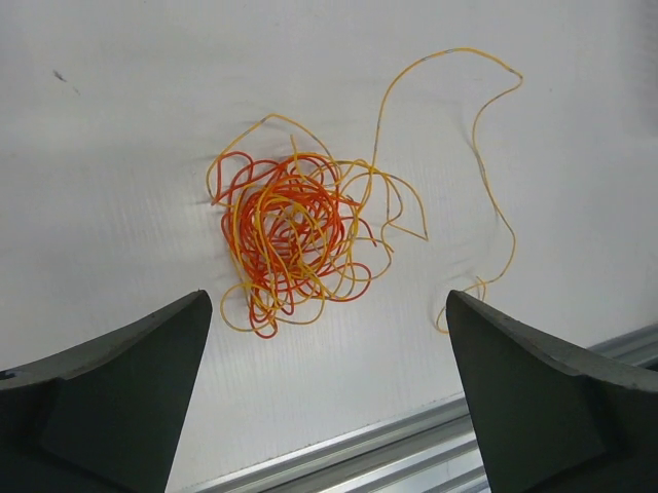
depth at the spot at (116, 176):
0.25m
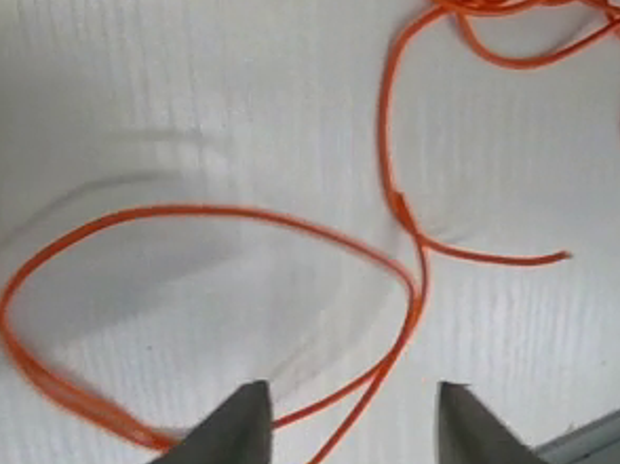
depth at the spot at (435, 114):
0.19m
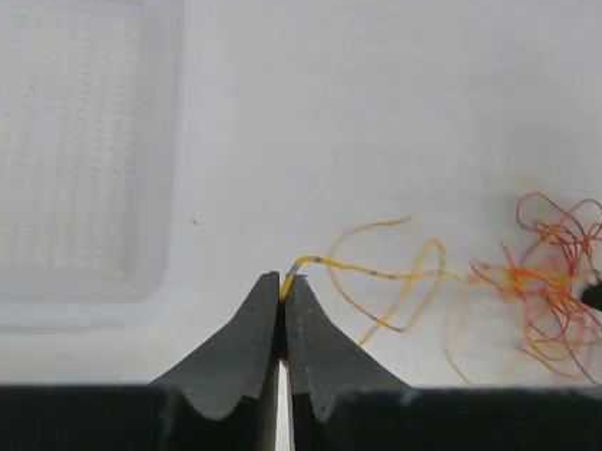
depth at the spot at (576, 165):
0.62m
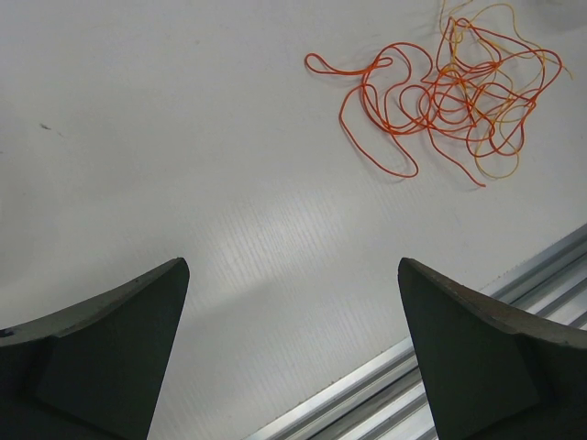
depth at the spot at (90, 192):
0.27m
